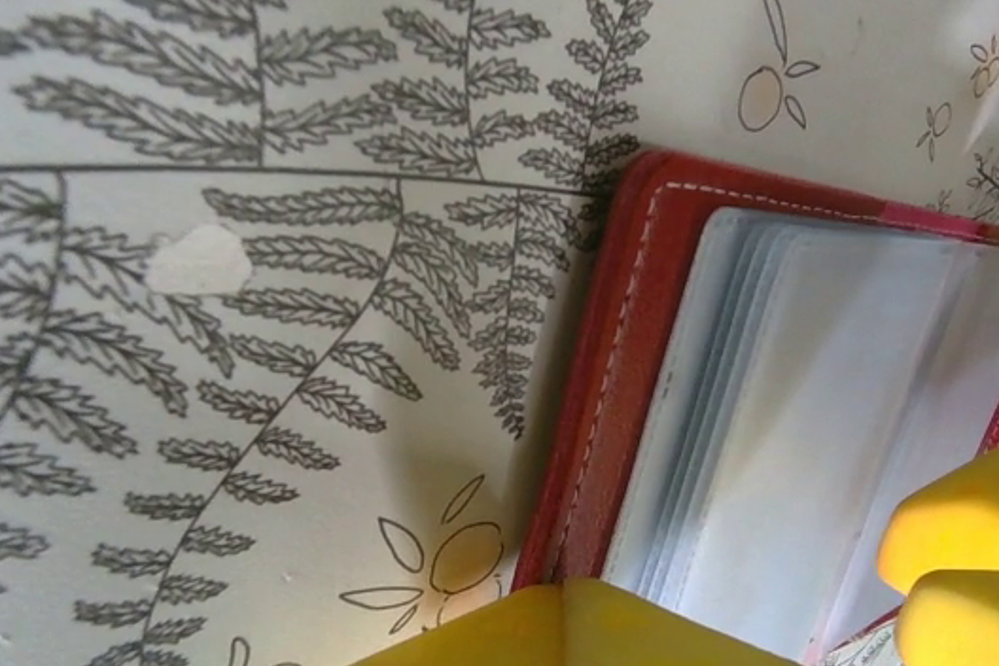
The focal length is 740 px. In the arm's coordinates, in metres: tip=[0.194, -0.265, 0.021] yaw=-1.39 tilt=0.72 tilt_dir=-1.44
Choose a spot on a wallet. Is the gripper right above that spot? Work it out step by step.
Wallet: pixel (799, 349)
Where the gripper would land: (527, 585)
Gap right in the image: about 0.035 m
Gap up in the image: about 0.029 m
Image right, in the arm's axes = (cos(yaw), sin(yaw)) = (cos(-1.39), sin(-1.39)) = (0.180, -0.984)
Image up, in the arm's axes = (-sin(yaw), cos(yaw)) = (0.984, 0.180)
Move = gap right * image right + gap up * image up = 0.035 * (0.180, -0.984) + 0.029 * (0.984, 0.180) = (0.035, -0.029) m
Goal = tip + move = (0.194, -0.265) + (0.035, -0.029) = (0.229, -0.294) m
Length of the move = sqrt(0.035^2 + (-0.029)^2) = 0.045 m
Lined up (within 0.02 m)? 0.045 >= 0.02, so no
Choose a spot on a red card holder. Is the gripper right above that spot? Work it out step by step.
Red card holder: pixel (668, 195)
Where the gripper would land: (527, 585)
Gap right in the image: about 0.015 m
Gap up in the image: about 0.052 m
Image right, in the arm's axes = (cos(yaw), sin(yaw)) = (cos(-1.39), sin(-1.39)) = (0.180, -0.984)
Image up, in the arm's axes = (-sin(yaw), cos(yaw)) = (0.984, 0.180)
Move = gap right * image right + gap up * image up = 0.015 * (0.180, -0.984) + 0.052 * (0.984, 0.180) = (0.054, -0.005) m
Goal = tip + move = (0.194, -0.265) + (0.054, -0.005) = (0.248, -0.270) m
Length of the move = sqrt(0.054^2 + (-0.005)^2) = 0.054 m
Lined up (within 0.02 m)? 0.054 >= 0.02, so no
